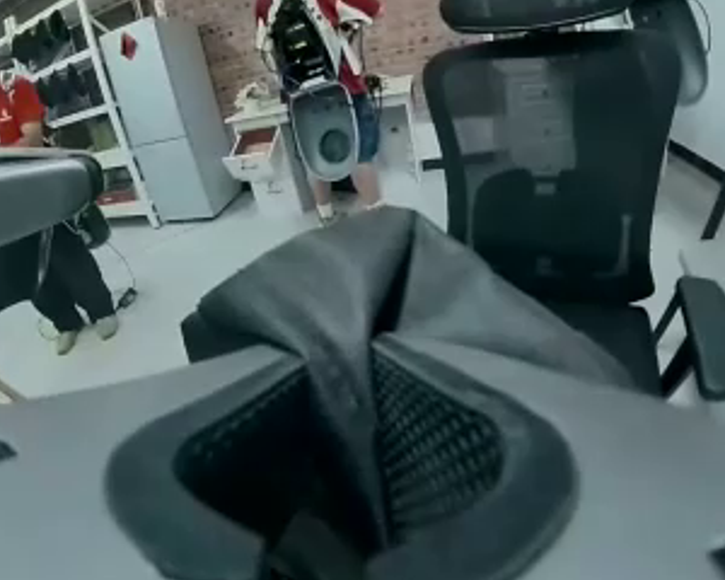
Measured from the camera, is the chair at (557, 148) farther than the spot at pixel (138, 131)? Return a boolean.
false
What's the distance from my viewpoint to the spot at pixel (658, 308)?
1.29 meters
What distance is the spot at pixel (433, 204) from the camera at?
2.18 meters
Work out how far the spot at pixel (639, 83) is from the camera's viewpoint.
0.50 meters
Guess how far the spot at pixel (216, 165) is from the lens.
2.47 meters
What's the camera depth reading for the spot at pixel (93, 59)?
1.73 meters
